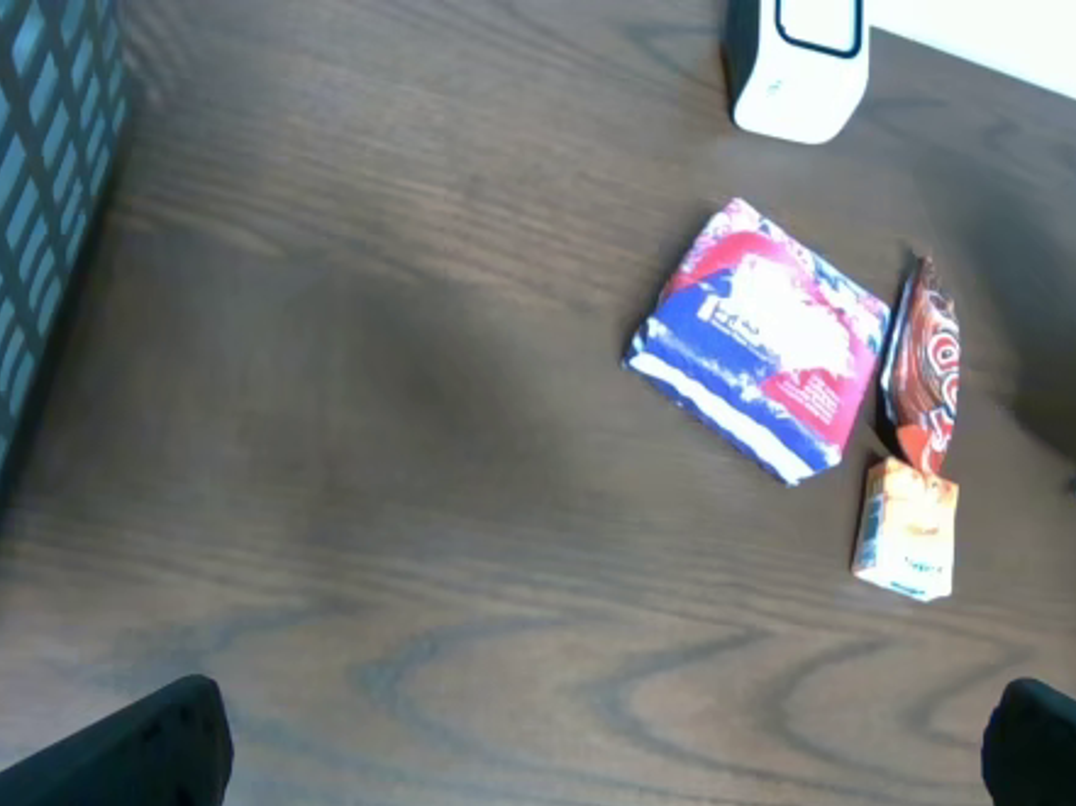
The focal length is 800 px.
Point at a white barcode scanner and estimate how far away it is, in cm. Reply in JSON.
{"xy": [799, 40], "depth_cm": 53.3}
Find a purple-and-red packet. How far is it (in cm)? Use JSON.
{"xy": [760, 338], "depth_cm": 44.9}
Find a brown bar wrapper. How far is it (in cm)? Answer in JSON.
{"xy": [923, 352], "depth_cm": 52.1}
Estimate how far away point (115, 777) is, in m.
0.075
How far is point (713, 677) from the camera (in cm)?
42.9
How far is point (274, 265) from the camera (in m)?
0.425
